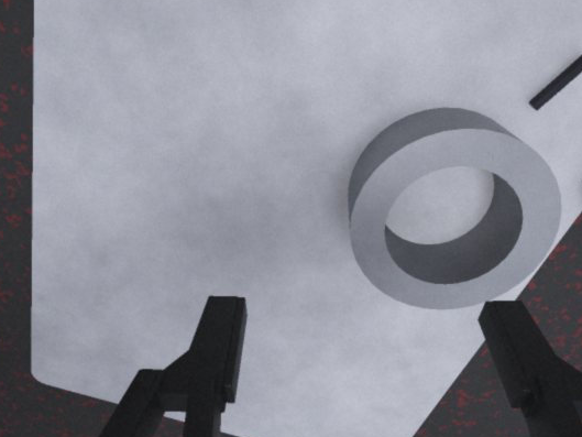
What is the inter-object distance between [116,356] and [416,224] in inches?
11.22

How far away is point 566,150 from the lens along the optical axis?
0.838ft

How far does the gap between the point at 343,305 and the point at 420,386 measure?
112 mm

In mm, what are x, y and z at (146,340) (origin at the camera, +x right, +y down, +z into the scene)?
(-125, 106, 362)

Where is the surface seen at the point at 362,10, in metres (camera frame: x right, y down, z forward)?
(0.040, -0.114, 0.232)

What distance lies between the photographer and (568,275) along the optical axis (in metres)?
0.296

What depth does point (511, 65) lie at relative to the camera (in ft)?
0.778

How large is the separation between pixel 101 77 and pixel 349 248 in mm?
196

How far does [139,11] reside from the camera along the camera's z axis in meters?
0.244

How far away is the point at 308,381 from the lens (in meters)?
0.368

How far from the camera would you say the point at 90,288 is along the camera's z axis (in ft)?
1.119

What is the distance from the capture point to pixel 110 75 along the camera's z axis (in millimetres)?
262

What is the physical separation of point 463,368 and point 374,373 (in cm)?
7.5

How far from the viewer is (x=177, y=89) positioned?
0.858 ft

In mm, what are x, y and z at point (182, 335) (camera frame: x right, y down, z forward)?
(-93, 100, 355)

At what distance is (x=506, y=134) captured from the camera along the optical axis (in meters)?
0.208
